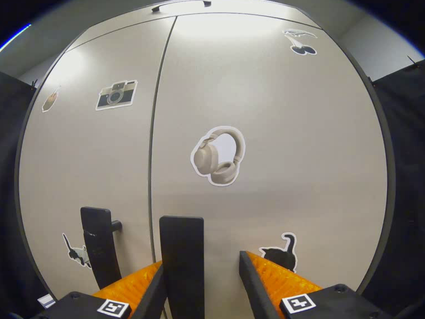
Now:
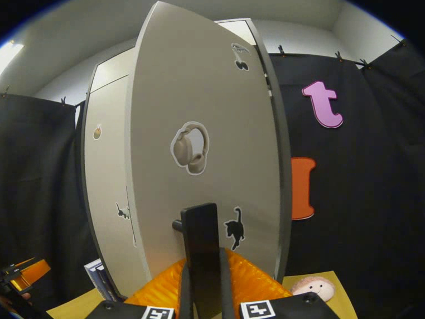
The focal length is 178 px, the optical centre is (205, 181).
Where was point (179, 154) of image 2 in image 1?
moved
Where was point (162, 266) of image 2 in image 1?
moved
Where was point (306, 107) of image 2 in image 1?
hidden
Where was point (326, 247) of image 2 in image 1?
hidden
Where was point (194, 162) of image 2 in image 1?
moved
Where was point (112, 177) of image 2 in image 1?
[57, 183]
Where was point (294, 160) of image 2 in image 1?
hidden
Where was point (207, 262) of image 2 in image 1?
on the gripper
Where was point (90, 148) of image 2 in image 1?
[35, 126]
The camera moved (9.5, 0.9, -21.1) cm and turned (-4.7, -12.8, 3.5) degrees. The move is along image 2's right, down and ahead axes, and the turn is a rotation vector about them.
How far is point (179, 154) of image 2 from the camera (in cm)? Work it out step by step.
Same point in image 1: it moved, so can't triangulate
Depth by eye ≈ 14.6 cm
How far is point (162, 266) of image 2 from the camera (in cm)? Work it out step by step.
Same point in image 1: it moved, so can't triangulate
Depth by eye ≈ 12.5 cm
